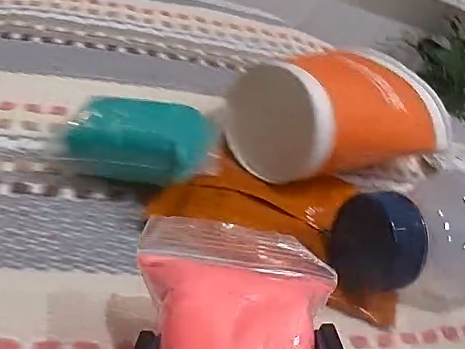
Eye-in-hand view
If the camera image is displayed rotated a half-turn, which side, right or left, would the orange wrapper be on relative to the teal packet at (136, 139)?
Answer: left
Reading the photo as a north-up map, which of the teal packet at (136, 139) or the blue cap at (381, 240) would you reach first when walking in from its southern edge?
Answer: the blue cap
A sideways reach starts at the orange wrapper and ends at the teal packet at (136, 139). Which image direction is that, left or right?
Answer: left
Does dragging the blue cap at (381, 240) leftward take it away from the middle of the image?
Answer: no
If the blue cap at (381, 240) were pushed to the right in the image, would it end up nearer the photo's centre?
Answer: no
